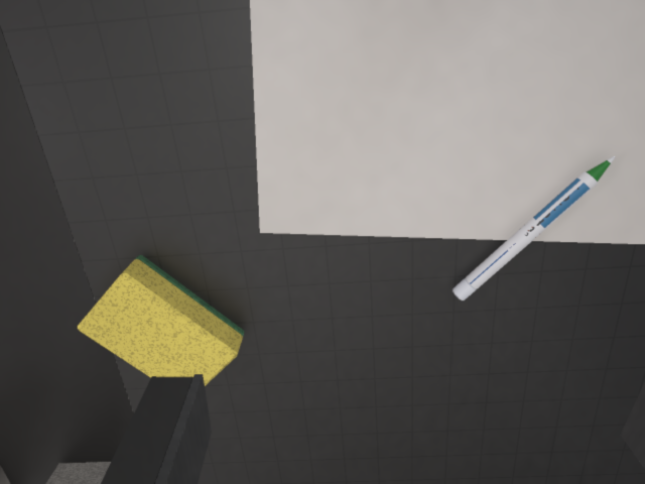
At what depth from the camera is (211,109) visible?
11.66 inches

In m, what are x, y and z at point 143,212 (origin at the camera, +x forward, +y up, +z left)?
(0.329, 0.022, 0.134)

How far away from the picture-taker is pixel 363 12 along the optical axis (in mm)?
269

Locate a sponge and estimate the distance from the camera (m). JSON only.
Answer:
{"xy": [161, 325], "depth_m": 0.332}

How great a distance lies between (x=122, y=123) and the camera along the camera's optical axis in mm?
302

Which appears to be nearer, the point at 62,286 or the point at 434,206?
the point at 434,206

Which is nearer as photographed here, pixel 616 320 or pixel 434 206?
pixel 434 206

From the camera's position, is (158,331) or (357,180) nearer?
(357,180)

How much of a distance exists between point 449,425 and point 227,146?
1.036 ft

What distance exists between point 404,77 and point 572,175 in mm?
138

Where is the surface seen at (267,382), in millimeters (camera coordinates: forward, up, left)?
(393, -126, 49)

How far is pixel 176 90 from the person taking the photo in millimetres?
292

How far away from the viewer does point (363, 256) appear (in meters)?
0.338

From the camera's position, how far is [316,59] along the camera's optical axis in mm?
281

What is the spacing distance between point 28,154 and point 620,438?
1.258 m

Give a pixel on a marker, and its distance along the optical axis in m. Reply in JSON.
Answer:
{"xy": [531, 230], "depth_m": 0.313}

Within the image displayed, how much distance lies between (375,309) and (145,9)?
0.867 ft

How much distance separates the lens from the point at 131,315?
0.329m

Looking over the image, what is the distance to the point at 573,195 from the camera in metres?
0.301
